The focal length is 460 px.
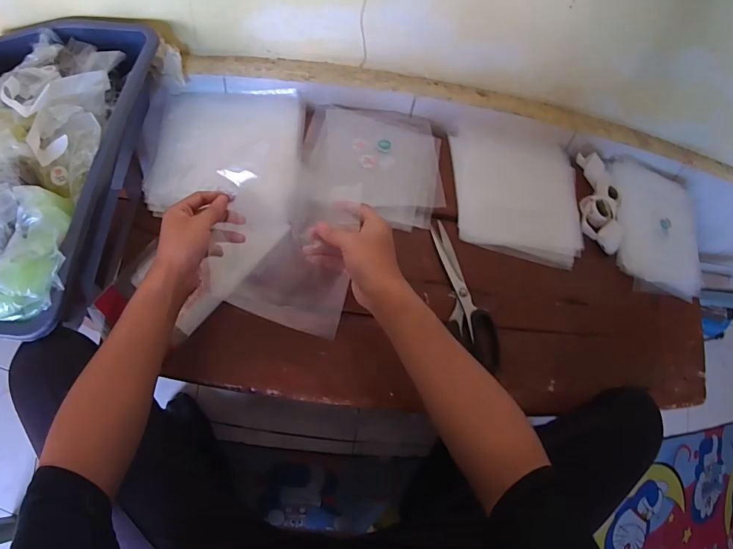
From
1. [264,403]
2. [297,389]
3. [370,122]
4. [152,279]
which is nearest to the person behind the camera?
[152,279]

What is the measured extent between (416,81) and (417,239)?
25.8cm

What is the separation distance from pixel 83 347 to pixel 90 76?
0.364 m

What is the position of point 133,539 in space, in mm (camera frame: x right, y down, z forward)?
(-222, 284, 368)

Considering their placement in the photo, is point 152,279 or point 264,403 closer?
point 152,279

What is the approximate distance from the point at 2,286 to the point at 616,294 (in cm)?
82.4

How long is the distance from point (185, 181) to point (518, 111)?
1.798 ft

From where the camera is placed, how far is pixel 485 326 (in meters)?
0.600

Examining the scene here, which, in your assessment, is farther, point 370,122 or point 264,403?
point 264,403

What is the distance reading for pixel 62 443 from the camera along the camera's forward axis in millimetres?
300

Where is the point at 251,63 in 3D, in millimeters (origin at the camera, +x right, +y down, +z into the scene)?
(-169, -331, 641)

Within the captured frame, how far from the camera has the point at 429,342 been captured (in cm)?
43.2

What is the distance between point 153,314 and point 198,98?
16.33 inches

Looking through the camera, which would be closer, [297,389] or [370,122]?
[297,389]

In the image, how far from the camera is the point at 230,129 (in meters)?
0.643

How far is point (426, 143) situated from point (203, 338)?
437mm

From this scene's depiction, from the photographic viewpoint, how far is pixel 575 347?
0.610 meters

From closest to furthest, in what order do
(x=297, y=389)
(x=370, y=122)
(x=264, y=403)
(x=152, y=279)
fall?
(x=152, y=279) → (x=297, y=389) → (x=370, y=122) → (x=264, y=403)

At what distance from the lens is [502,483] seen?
1.219 feet

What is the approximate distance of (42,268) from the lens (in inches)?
14.89

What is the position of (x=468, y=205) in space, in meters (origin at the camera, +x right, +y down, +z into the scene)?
(0.154, -0.099, 0.663)

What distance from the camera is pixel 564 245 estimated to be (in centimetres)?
66.2

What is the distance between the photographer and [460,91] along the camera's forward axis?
693 millimetres
